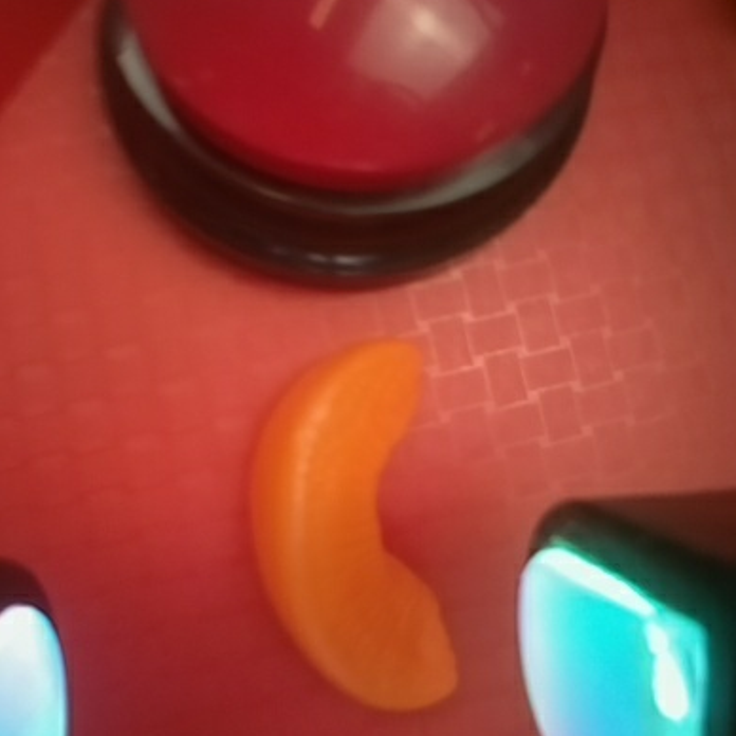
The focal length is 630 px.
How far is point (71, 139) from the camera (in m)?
0.12
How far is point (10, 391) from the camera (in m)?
0.11
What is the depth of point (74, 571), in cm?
10.7
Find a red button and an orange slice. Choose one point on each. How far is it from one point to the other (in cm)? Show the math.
Red button: pixel (355, 52), depth ≈ 8.5 cm
Orange slice: pixel (351, 604), depth ≈ 9.5 cm
Difference in the image plane ≈ 8.0 cm
Depth difference = 9.5 − 8.5 = 1.0 cm
Distance = √(difference in the image plane² + depth difference²) = √(8.0² + 1.0²) = 8.1 cm
